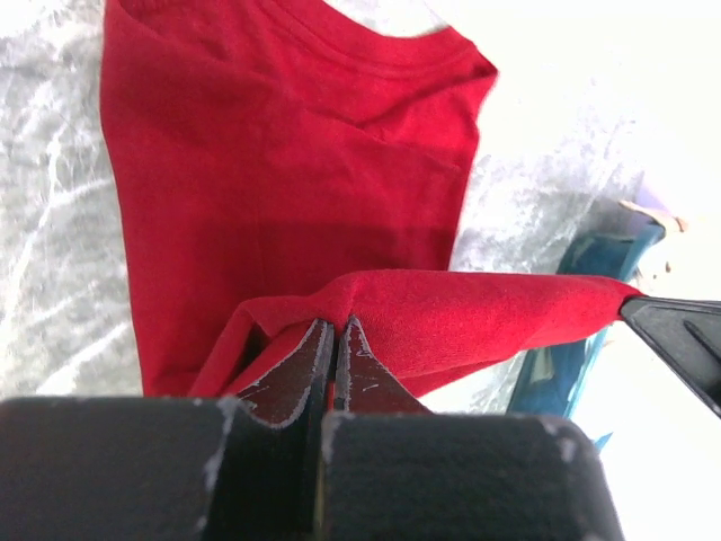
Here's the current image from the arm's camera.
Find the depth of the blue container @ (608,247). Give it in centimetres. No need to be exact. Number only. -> 52
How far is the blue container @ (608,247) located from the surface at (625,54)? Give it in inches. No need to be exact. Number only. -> 8
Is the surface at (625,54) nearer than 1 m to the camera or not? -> yep
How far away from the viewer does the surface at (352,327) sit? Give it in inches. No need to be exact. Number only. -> 5
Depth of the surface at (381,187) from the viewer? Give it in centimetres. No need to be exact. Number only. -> 30
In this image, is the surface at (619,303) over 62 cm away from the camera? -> nope
